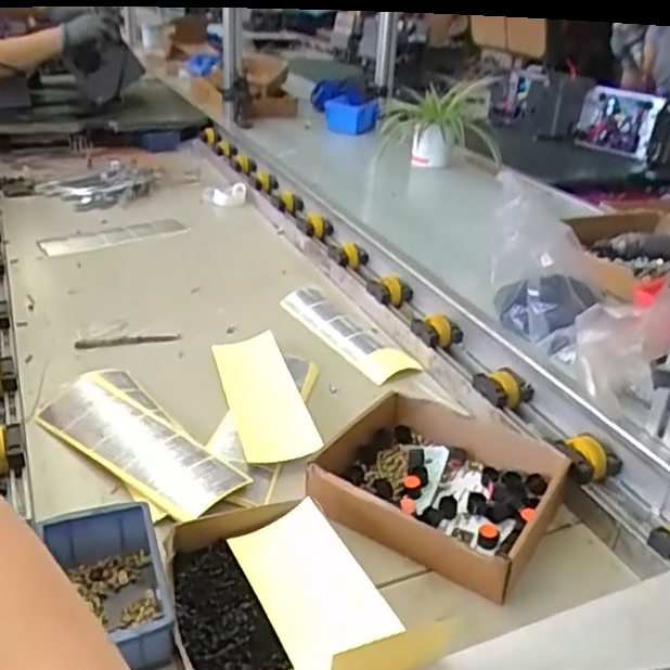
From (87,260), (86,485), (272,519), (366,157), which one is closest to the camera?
(272,519)

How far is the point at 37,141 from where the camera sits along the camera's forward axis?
1.74 meters

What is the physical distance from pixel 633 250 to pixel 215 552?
853 mm

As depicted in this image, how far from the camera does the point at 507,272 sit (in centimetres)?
92.1

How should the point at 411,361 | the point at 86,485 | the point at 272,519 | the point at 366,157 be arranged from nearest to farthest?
the point at 272,519 < the point at 86,485 < the point at 411,361 < the point at 366,157

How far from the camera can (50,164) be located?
5.695 ft

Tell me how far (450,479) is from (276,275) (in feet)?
1.99

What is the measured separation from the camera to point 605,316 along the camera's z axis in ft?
2.61

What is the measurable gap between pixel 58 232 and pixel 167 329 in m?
0.45

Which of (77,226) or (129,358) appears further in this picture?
(77,226)

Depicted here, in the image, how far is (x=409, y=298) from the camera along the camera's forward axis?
3.608 feet

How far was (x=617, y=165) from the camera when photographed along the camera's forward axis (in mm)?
1952

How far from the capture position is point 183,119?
6.046ft

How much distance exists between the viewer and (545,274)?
0.92 metres

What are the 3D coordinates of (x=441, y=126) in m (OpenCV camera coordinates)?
(0.243, -0.474, 1.595)

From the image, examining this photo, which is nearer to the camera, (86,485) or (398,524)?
(398,524)

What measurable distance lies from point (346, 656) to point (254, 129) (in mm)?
1725

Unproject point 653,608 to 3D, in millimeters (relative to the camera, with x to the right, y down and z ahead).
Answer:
(237, 204, 523)

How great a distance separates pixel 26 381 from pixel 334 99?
1420mm

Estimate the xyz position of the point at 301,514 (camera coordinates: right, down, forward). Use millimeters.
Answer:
(-30, 162, 634)

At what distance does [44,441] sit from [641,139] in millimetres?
1685

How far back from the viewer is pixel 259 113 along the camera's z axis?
1988 millimetres

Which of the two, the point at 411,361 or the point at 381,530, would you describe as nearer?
the point at 381,530
